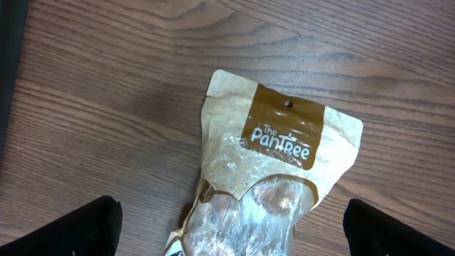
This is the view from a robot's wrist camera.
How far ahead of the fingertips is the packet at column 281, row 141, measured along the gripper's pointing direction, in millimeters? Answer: 109mm forward.
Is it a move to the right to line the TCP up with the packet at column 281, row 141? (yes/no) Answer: yes
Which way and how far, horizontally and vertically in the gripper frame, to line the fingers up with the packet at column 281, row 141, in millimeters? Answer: 48mm right; 29mm down.
